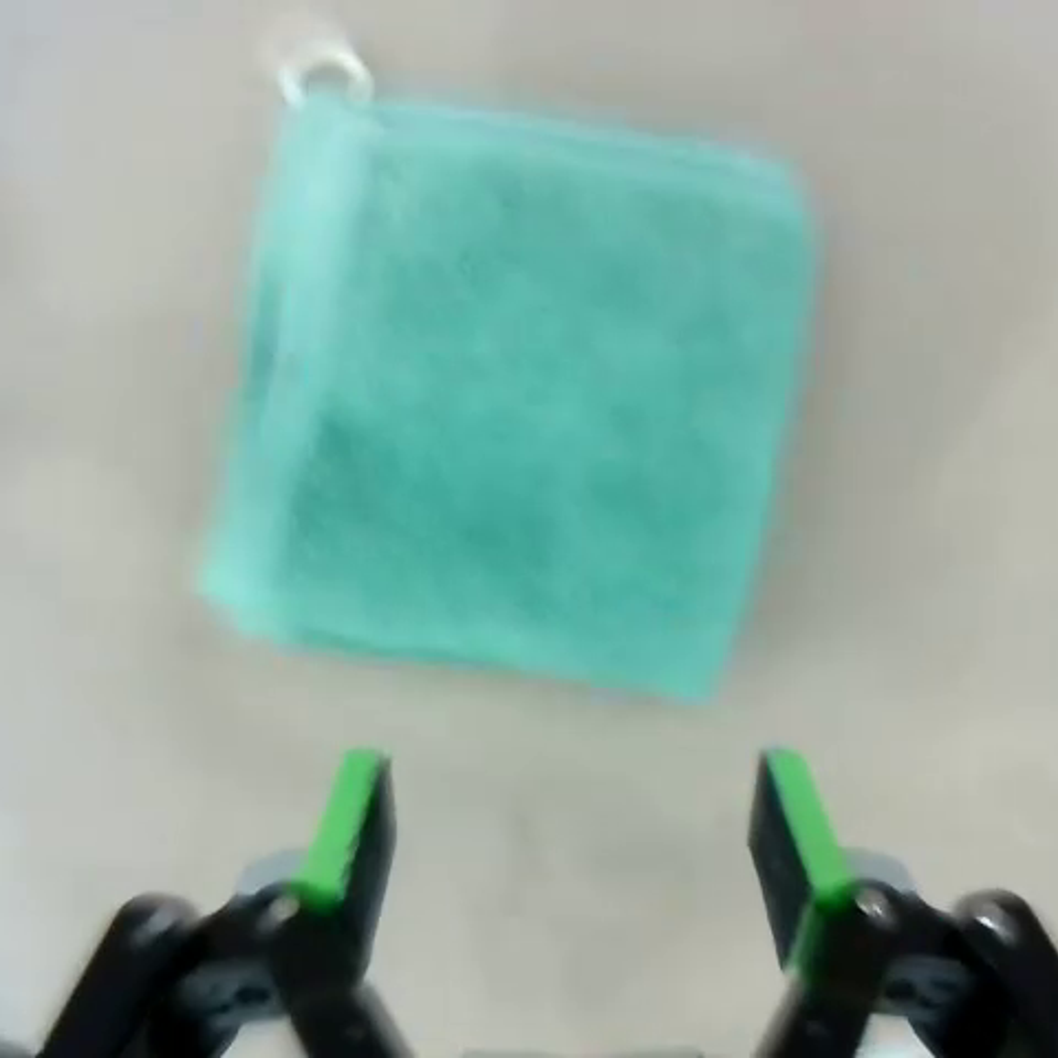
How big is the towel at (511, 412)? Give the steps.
Actual span ≈ 18.4 cm
Opposite edges: (471, 664), (558, 122)
Span in the image = √((558 - 471)² + (664 - 122)²) = 549 px
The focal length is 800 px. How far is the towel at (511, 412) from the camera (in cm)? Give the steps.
Depth = focal length · actual span / span in the image = 800 · 18.4 / 549 = 26.8 cm
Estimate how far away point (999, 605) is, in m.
0.287
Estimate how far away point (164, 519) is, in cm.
27.0
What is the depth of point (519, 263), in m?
0.241
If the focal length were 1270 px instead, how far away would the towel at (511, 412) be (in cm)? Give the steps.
Depth = focal length · actual span / span in the image = 1270 · 18.4 / 549 = 42.6 cm
